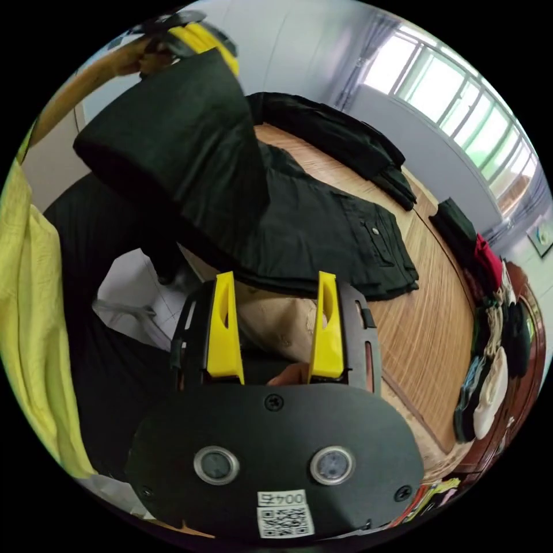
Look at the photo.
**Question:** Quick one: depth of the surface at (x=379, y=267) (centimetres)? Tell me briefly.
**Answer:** Around 29.9 cm.

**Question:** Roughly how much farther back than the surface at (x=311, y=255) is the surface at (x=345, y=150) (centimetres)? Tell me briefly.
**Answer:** Approximately 20.2 cm.

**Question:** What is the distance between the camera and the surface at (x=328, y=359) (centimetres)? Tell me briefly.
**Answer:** Depth: 6.3 cm.

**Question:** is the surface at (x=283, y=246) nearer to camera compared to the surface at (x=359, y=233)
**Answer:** yes

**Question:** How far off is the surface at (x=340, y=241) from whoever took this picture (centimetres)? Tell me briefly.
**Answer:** It's roughly 28.6 cm from the lens.

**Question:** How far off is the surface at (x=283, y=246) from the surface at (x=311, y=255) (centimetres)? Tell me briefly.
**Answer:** Roughly 4.8 cm in a straight line.

